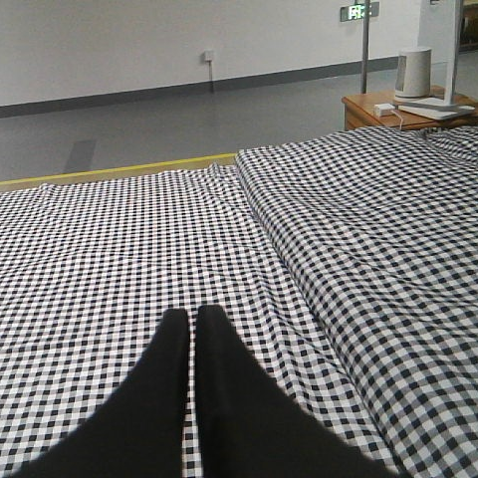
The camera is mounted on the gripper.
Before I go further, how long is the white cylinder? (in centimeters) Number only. 18
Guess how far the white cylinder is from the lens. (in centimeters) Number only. 180
